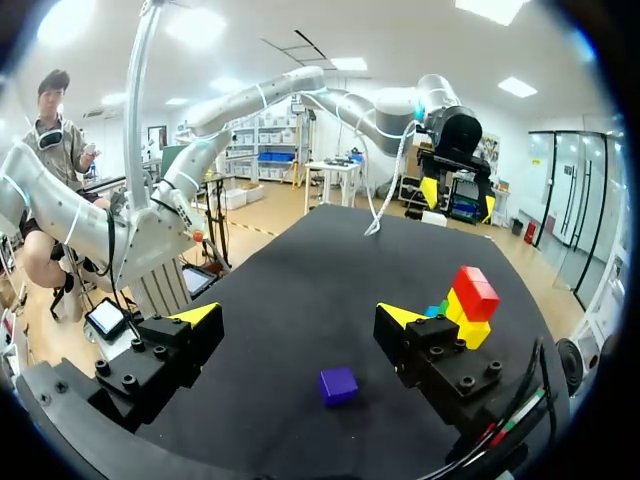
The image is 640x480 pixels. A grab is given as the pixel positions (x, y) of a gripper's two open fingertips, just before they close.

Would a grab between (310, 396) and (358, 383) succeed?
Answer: Yes

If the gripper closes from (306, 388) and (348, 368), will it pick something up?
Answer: Yes

